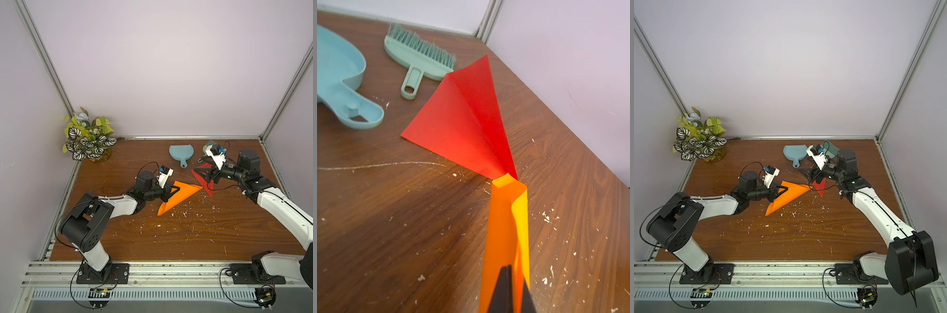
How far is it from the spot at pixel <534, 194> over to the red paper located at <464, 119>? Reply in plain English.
Roughly 6.7 inches in a straight line.

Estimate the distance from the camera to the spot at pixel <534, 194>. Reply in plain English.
11.1 inches.

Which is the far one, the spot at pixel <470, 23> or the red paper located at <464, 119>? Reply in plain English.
The spot at pixel <470, 23>, it's more distant.

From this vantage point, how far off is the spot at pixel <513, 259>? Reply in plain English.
Estimated at 3.5 inches.

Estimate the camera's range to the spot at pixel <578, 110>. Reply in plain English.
The camera is 20.4 inches from the spot at pixel <578, 110>.

